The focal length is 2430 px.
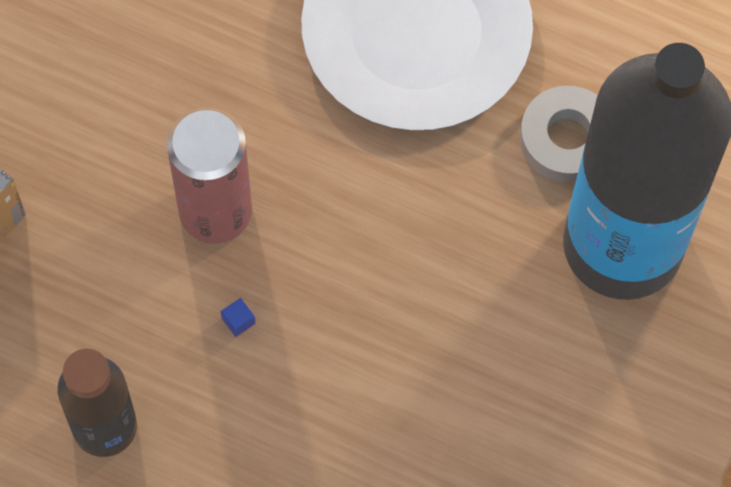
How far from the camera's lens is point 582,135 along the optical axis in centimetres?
178.2

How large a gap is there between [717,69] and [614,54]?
7.7 centimetres

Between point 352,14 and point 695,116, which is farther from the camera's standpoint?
point 352,14

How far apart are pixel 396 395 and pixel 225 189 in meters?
0.19

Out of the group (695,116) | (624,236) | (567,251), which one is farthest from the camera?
(567,251)

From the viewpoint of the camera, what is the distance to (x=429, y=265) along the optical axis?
174.6 centimetres

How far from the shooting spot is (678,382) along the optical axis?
1.72 m

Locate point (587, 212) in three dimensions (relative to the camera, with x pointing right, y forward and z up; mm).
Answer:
(149, 1636, 21)

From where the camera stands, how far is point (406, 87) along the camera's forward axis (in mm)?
1790

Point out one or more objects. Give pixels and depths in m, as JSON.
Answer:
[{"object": "block", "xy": [237, 317], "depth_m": 1.713}]

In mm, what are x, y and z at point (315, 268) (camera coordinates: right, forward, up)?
(-36, 1745, -18)

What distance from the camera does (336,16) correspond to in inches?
70.96

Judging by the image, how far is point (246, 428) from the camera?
170.4 cm

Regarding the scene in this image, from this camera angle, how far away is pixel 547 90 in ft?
5.82

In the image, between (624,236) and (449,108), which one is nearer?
(624,236)

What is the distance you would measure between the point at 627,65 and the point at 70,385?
414 mm

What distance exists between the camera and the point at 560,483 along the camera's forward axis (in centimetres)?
169.2

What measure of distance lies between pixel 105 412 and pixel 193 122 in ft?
0.67
